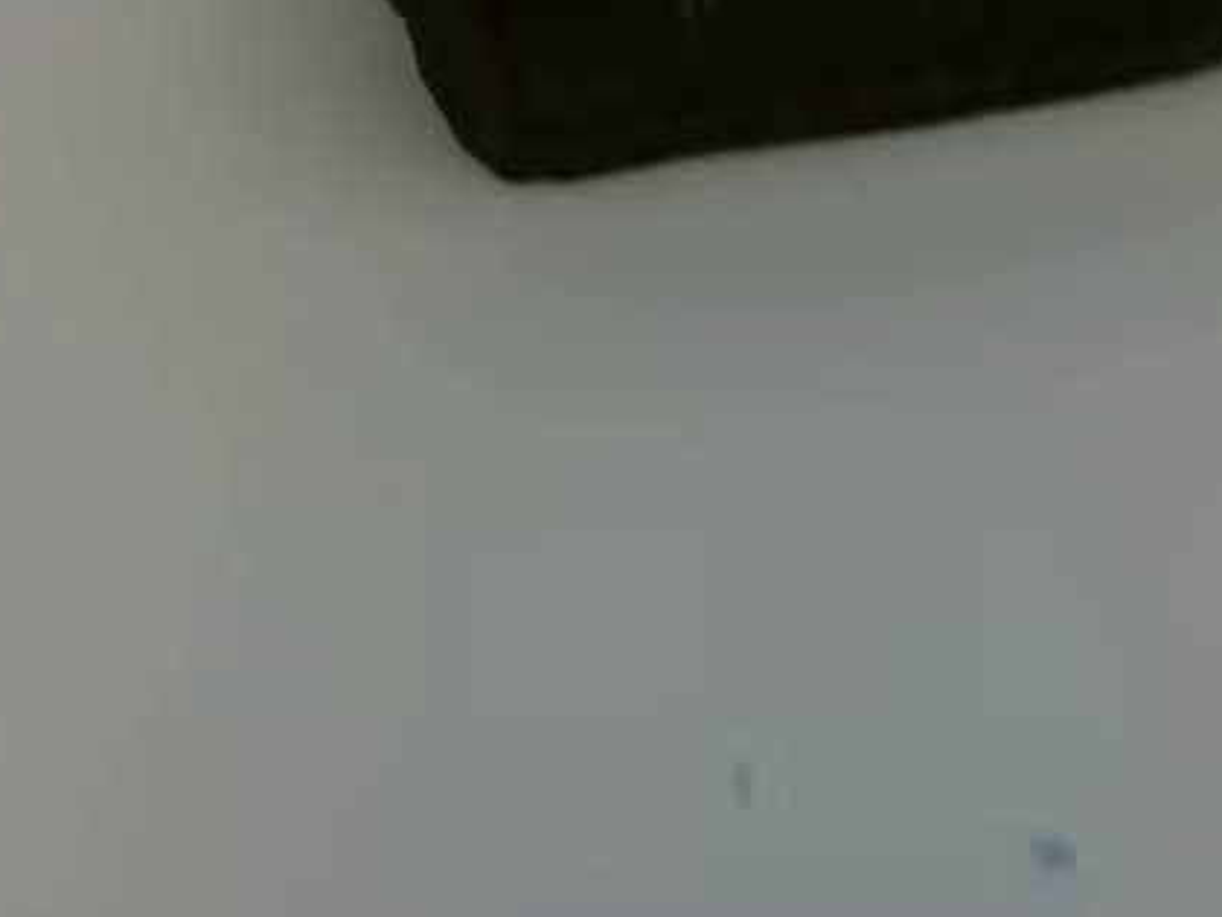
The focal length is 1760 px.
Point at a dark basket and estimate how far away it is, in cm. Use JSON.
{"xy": [560, 71], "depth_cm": 45.5}
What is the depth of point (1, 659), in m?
0.425
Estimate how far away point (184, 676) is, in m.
0.422
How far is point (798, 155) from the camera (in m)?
0.515
